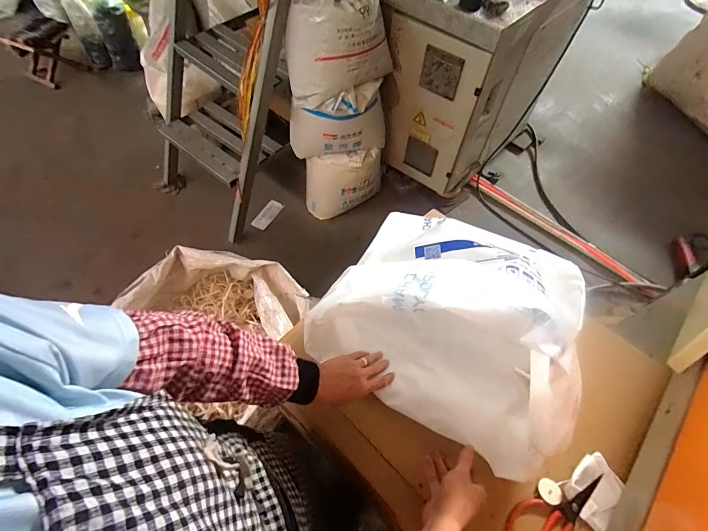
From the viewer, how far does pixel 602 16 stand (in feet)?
6.85

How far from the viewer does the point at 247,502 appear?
1.162 feet

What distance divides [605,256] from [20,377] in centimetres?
218.5

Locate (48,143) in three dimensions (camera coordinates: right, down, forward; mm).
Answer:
(-1180, -470, 1379)

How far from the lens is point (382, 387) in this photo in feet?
2.01

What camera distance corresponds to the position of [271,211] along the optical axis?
71.32 inches

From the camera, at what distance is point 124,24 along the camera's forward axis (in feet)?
4.59

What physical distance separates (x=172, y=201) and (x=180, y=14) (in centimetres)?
85.3

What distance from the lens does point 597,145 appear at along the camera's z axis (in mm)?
1867

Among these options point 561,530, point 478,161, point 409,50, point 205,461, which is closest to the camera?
point 205,461

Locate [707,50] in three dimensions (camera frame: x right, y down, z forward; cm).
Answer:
(153.2, -92.9, 154.7)

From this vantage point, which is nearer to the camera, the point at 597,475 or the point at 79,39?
the point at 597,475

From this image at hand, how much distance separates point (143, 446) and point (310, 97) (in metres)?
1.19

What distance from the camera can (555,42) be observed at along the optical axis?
4.050 ft

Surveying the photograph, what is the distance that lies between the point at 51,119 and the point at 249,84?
0.80 metres

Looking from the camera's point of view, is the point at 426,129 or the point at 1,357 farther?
the point at 426,129

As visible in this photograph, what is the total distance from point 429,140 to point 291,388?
127.7 centimetres

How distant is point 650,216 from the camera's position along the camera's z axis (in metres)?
1.88

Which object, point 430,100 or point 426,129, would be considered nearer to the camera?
point 430,100

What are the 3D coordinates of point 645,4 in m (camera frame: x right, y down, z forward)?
(1.600, -1.431, 1.957)

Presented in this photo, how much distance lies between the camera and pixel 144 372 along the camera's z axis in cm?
32.6

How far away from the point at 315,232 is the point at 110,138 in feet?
3.16

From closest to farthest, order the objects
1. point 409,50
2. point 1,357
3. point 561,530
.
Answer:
point 1,357
point 561,530
point 409,50
